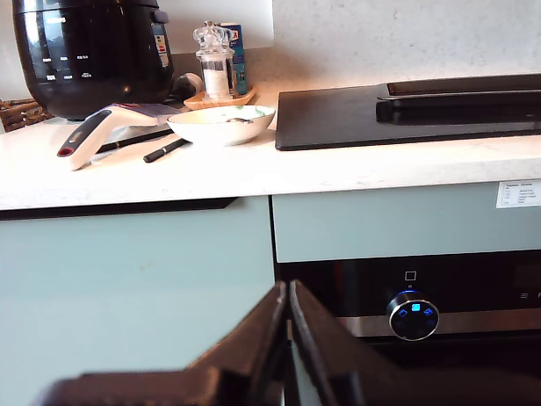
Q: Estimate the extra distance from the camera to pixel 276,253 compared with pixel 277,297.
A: 29.5 cm.
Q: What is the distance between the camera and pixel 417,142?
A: 40.5 cm.
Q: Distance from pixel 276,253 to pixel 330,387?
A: 33.9 cm.
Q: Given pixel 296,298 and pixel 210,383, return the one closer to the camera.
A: Pixel 210,383.
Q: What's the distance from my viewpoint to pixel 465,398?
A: 5.2 cm.
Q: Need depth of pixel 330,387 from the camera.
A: 7.3 cm.
